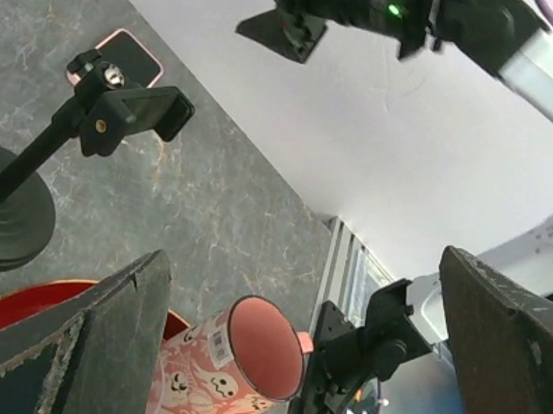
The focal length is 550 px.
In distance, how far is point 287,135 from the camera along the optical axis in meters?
0.869

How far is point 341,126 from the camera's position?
0.844 m

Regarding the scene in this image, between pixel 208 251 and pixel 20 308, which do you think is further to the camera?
pixel 208 251

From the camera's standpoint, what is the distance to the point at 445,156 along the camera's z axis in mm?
834

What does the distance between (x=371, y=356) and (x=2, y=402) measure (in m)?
0.572

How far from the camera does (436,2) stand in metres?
0.416

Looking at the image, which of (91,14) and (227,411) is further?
(91,14)

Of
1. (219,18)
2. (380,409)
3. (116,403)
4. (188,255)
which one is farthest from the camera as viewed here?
(219,18)

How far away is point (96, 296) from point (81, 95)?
27.7 centimetres

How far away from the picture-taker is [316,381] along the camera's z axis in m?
0.641

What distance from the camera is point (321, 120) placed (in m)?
0.845

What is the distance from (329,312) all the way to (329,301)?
0.018m

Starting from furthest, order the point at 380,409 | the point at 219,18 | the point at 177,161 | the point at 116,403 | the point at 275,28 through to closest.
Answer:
the point at 219,18, the point at 380,409, the point at 177,161, the point at 275,28, the point at 116,403

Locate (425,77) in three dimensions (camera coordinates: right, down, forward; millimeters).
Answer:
(218, -189, 779)

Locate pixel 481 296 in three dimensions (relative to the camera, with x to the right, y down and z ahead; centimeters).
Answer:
(4.2, 1.8, 11.0)

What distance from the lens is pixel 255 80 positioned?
83.2 centimetres

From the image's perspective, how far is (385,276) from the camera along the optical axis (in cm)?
96.0

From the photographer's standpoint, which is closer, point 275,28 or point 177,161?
point 275,28

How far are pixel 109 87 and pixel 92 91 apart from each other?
11mm

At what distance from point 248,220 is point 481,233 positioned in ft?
1.346

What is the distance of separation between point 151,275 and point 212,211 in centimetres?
54.5

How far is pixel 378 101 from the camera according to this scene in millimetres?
811

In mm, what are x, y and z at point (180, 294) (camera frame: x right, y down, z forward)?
(-96, 89, 564)
